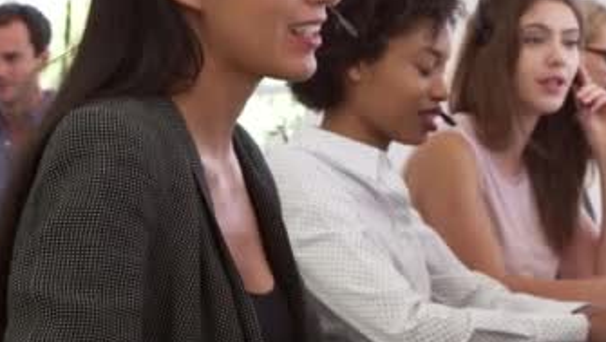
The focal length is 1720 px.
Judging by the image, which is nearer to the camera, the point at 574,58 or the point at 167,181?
the point at 167,181

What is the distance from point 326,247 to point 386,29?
1.50ft

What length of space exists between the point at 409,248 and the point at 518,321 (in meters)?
0.26

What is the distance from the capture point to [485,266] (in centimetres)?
301

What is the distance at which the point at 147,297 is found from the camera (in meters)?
1.40

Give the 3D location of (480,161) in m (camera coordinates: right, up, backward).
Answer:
(0.34, 0.02, -3.28)

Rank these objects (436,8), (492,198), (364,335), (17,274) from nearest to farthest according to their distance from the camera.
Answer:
(17,274)
(364,335)
(436,8)
(492,198)

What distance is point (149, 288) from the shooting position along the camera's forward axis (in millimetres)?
1402

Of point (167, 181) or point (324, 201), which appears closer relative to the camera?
point (167, 181)

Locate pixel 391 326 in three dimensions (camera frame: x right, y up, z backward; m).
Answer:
(0.11, -0.19, -2.13)

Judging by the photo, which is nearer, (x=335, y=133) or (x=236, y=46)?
(x=236, y=46)

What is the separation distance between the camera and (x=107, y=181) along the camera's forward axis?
1.36 metres

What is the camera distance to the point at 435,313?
2.15 meters

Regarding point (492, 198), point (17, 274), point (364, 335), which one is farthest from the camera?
point (492, 198)

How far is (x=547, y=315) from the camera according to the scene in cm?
226

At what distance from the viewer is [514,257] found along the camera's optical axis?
3.34 metres

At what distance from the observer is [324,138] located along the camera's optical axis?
2.41m

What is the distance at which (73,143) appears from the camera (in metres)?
1.37

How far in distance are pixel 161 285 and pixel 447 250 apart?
4.09ft

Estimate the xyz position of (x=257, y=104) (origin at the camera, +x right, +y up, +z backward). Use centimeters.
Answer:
(-16, 24, -618)

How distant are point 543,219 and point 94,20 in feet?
6.60

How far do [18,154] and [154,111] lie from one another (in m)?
0.12

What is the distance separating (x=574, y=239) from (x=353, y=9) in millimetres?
1197
